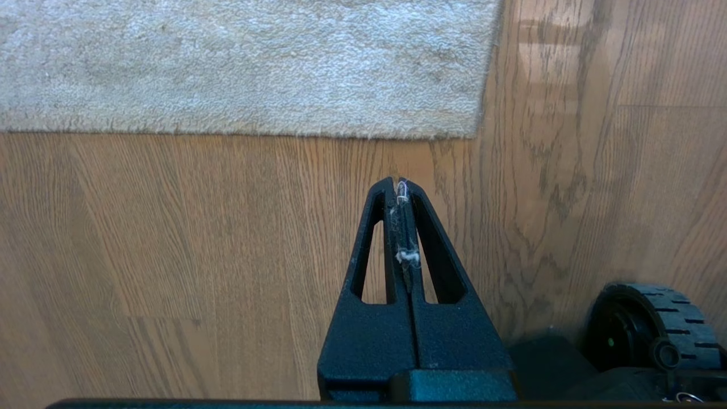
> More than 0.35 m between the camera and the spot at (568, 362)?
yes
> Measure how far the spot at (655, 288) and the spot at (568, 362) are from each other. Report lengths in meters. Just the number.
0.137
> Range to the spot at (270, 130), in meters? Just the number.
0.418
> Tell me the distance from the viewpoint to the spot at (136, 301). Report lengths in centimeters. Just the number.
55.8
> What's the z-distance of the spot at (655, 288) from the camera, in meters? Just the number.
0.436
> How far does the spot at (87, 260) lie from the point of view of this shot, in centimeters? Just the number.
53.1
